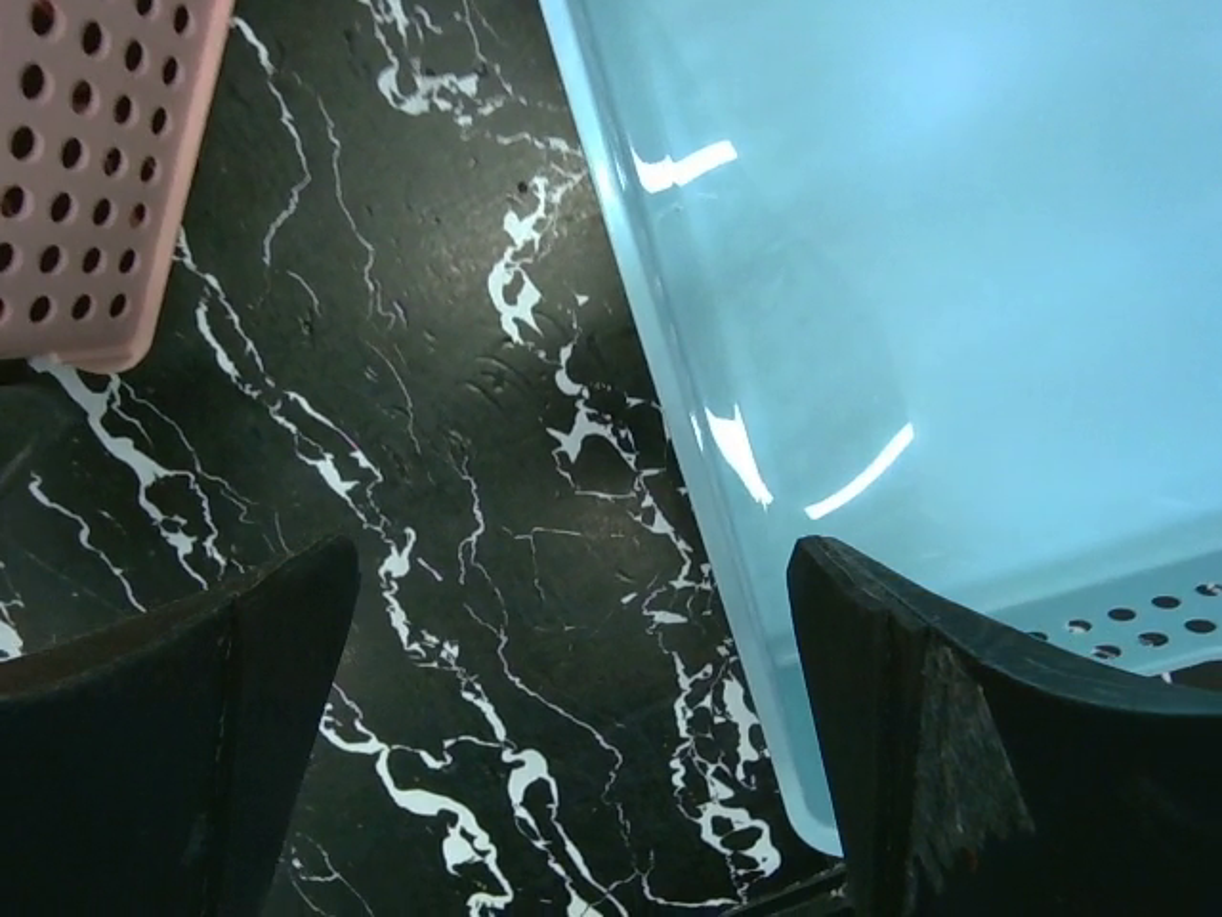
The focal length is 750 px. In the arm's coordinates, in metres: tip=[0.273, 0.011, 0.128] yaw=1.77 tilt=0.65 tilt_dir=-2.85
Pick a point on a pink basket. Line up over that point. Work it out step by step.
Pink basket: pixel (83, 228)
Spot straight below the gripper: (604, 435)
Offset right in the picture ≈ -0.147 m
Offset up in the picture ≈ 0.065 m
Picture right, in the arm's axes = (cos(yaw), sin(yaw)) = (cos(1.77), sin(1.77)) = (-0.198, 0.980)
Picture up, in the arm's axes = (-sin(yaw), cos(yaw)) = (-0.980, -0.198)
Move = offset right × picture right + offset up × picture up = -0.147 × (-0.198, 0.980) + 0.065 × (-0.980, -0.198) = (-0.035, -0.157) m
Goal = tip + move = (0.273, 0.011) + (-0.035, -0.157) = (0.238, -0.146) m
Length of the move = √((-0.035)² + (-0.157)²) = 0.161 m
Lined up before moving (within 0.02 m)? 0.161 ≥ 0.02, so no
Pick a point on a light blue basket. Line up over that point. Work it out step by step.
Light blue basket: pixel (919, 230)
Spot straight below the gripper: (604, 435)
Offset right in the picture ≈ 0.103 m
Offset up in the picture ≈ 0.069 m
Picture right, in the arm's axes = (cos(yaw), sin(yaw)) = (cos(1.77), sin(1.77)) = (-0.198, 0.980)
Picture up, in the arm's axes = (-sin(yaw), cos(yaw)) = (-0.980, -0.198)
Move = offset right × picture right + offset up × picture up = 0.103 × (-0.198, 0.980) + 0.069 × (-0.980, -0.198) = (-0.088, 0.087) m
Goal = tip + move = (0.273, 0.011) + (-0.088, 0.087) = (0.185, 0.098) m
Length of the move = √((-0.088)² + 0.087²) = 0.124 m
Lined up before moving (within 0.02 m)? 0.124 ≥ 0.02, so no
